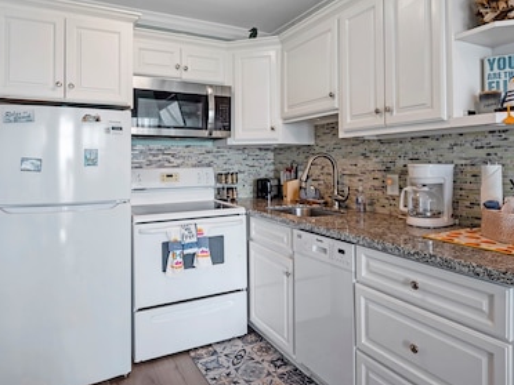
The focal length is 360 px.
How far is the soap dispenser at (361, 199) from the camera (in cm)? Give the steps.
Edges: (360, 184), (362, 212)
Physical span ≈ 19.0 cm
Apparent span = √((362 - 360)² + (212 - 184)²) = 28 px
Distance from the camera = focal length × physical span / apparent span = 360 × 19.0 / 28 = 244.3 cm
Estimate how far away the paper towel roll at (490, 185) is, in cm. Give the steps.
Edges: (499, 164), (498, 206)
Physical span ≈ 18.8 cm
Apparent span = √((499 - 498)² + (206 - 164)²) = 42 px
Distance from the camera = focal length × physical span / apparent span = 360 × 18.8 / 42 = 161.1 cm
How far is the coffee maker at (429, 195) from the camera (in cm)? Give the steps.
Edges: (427, 163), (427, 228)
Physical span ≈ 32.9 cm
Apparent span = 228 - 163 = 65 px
Distance from the camera = focal length × physical span / apparent span = 360 × 32.9 / 65 = 182.2 cm
